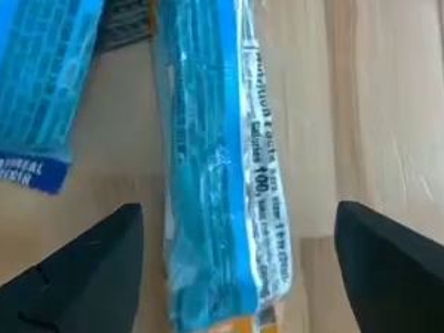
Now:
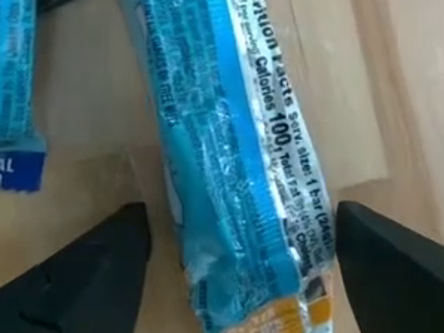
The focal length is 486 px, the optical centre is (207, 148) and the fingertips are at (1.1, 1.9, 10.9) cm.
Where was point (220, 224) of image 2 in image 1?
[204, 244]
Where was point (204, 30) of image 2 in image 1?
[217, 93]
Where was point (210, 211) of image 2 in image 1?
[198, 232]
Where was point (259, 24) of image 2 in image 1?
[258, 96]
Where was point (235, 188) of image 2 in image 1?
[219, 218]
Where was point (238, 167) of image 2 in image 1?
[224, 202]
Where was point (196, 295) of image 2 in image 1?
[174, 300]
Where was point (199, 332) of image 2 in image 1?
[170, 332]
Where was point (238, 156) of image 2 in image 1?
[226, 194]
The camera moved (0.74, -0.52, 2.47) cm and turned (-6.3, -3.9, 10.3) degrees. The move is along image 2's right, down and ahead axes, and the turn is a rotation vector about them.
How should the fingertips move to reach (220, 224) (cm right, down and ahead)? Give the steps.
In image 1: (204, 244)
Lens distortion: small
Corrected for the turn = (204, 244) rotated by (6.3, 3.9, -10.3) degrees = (249, 186)
Shift in y = 186 − 224 = -38 px
Pixels from centre = 186 − 148 = 38 px
Depth = (focal length × move down − pixels from centre × move ahead) / shift = (486 × (-0.52) − 38 × 2.47) / (-38) = (-252.72 − 93.86) / (-38) = -346.58 / (-38) = 9.1 cm
Right of the camera = (x − centre x) × depth / focal length = (220 − 207) × 9.1 / 486 = 0.2 cm
Down from the camera = (y − centre y) × depth / focal length = (224 − 148) × 9.1 / 486 = 1.4 cm
Offset = (right, down, depth) − fingertips = (0.2, 1.4, 9.1) − (1.1, 1.9, 10.9) = (-0.9, -0.5, -1.8) cm
Between the fingers? maybe
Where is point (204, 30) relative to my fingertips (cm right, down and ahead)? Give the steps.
In image 1: (217, 93)
Lens distortion: small
Corrected for the turn = (217, 93) rotated by (6.3, 3.9, -10.3) degrees = (235, 34)
Shift in x = 235 − 204 = 31 px
Pixels from centre = 235 − 207 = 28 px
Depth = (focal length × move right − pixels from centre × move ahead) / shift = (486 × 0.74 − 28 × 2.47) / 31 = (359.64 − 69.16) / 31 = 290.48 / 31 = 9.4 cm
Right of the camera = (x − centre x) × depth / focal length = (204 − 207) × 9.4 / 486 = -0.1 cm
Down from the camera = (y − centre y) × depth / focal length = (30 − 148) × 9.4 / 486 = -2.3 cm
Offset = (right, down, depth) − fingertips = (-0.1, -2.3, 9.4) − (1.1, 1.9, 10.9) = (-1.2, -4.2, -1.5) cm
Between the fingers? no
